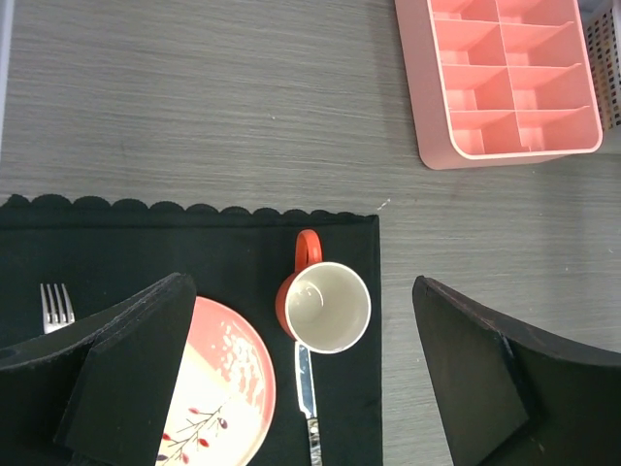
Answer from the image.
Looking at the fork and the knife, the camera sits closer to the fork.
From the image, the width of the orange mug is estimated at 8.7 cm.
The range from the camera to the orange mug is 43.6 cm.
